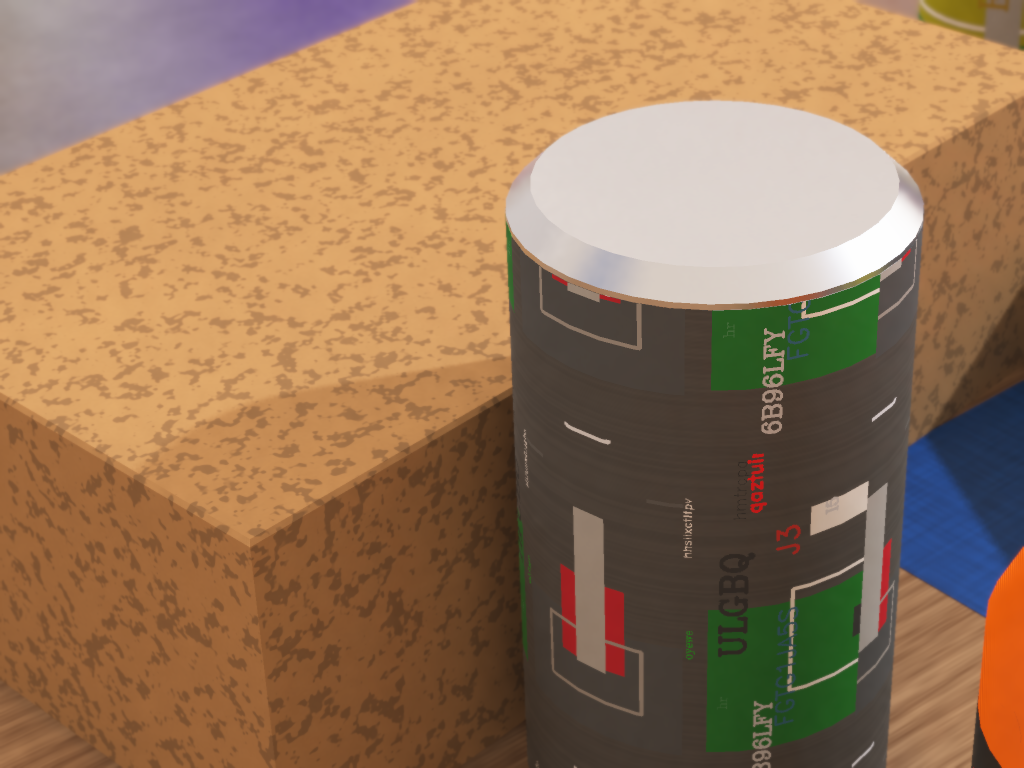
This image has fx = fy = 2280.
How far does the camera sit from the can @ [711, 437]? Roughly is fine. about 14 inches
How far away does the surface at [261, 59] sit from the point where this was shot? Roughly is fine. about 93 inches
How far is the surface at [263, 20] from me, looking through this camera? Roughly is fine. about 97 inches
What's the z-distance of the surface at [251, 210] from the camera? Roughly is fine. about 18 inches
